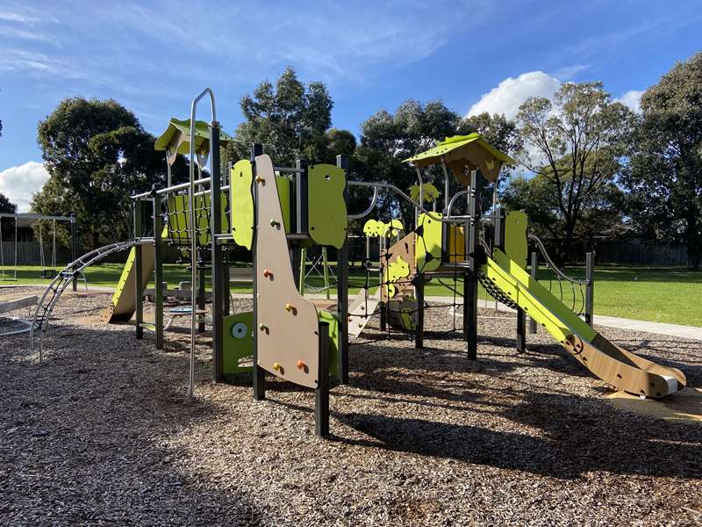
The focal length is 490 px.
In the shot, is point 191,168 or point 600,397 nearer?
point 191,168

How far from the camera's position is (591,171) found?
120ft

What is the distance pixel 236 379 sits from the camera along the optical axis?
607cm

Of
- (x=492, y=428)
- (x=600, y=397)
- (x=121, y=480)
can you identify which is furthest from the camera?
(x=600, y=397)

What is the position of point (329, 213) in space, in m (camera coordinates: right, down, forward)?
(-0.22, -0.50, 4.89)

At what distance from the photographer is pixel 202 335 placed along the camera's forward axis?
909 centimetres

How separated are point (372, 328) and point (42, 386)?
593 centimetres

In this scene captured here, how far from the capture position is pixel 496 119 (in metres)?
35.1

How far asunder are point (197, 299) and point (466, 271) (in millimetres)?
5077

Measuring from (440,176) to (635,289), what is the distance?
13.4 m

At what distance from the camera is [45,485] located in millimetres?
3229

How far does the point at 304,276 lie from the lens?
11.1 meters

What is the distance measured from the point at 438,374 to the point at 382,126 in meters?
28.3

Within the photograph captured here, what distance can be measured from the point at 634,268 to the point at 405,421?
39.9m

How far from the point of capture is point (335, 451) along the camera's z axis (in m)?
3.86

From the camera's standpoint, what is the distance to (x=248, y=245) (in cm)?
493

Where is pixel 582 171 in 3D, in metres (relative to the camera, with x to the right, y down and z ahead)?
(17.21, -6.83, 36.12)

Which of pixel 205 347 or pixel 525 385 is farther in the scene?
pixel 205 347

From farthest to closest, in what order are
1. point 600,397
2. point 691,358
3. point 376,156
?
point 376,156 → point 691,358 → point 600,397

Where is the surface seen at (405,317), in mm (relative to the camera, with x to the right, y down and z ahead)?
(1089, 1071, 9633)

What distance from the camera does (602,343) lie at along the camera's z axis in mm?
5996

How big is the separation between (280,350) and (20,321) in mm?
9056

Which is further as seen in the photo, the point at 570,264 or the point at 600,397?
the point at 570,264
